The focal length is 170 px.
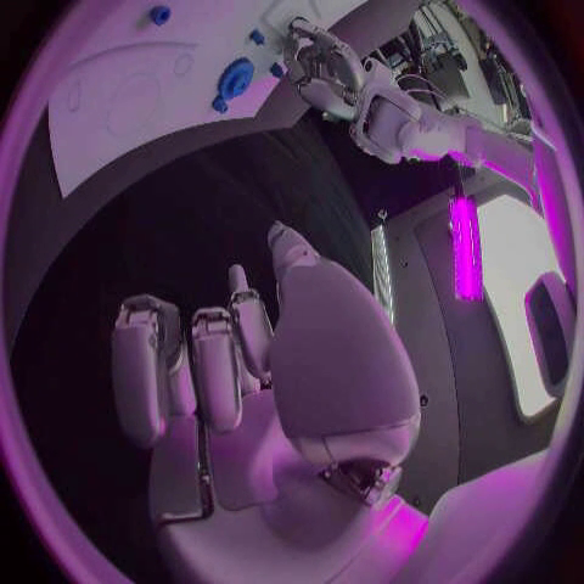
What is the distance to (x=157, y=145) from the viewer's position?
156mm

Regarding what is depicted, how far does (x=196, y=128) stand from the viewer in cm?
20.2

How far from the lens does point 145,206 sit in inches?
7.15

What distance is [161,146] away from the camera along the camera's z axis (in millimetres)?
165

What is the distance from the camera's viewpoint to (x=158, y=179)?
197 millimetres

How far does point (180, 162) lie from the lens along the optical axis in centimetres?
22.8
